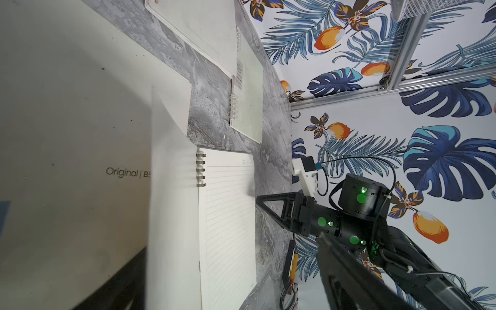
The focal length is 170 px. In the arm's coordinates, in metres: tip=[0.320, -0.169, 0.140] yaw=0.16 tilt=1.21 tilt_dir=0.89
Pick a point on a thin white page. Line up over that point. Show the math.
Thin white page: pixel (226, 197)
Going straight down, the gripper lands at: (116, 223)
Error right in the image ≈ 0.171 m
Error up in the image ≈ 0.012 m
Image right, in the arm's axes = (cos(yaw), sin(yaw)) = (cos(0.16), sin(0.16)) = (0.987, 0.159)
Image up, in the arm's axes = (-sin(yaw), cos(yaw)) = (-0.159, 0.987)
Move = error right × image right + error up × image up = 0.171 × (0.987, 0.159) + 0.012 × (-0.159, 0.987) = (0.167, 0.039) m
Target = tip + move = (0.320, -0.169) + (0.167, 0.039) = (0.487, -0.130) m
Length of the move = √(0.167² + 0.039²) = 0.171 m
Already lined up (within 0.02 m)? 0.171 ≥ 0.02, so no
